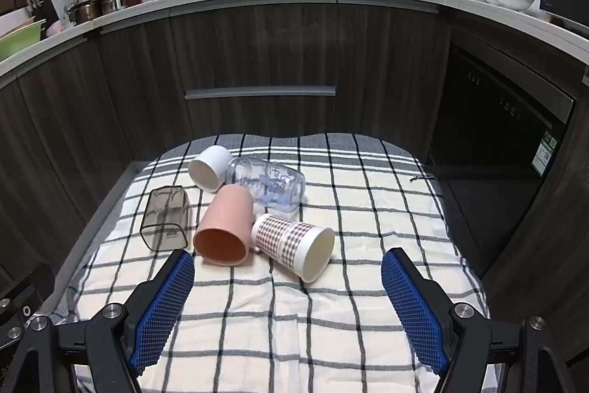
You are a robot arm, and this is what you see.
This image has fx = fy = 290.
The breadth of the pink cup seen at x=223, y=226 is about 6.8 centimeters.
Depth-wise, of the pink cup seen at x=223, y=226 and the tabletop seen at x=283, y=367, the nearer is the tabletop.
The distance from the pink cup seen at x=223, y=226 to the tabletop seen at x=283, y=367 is 18.5 centimeters.
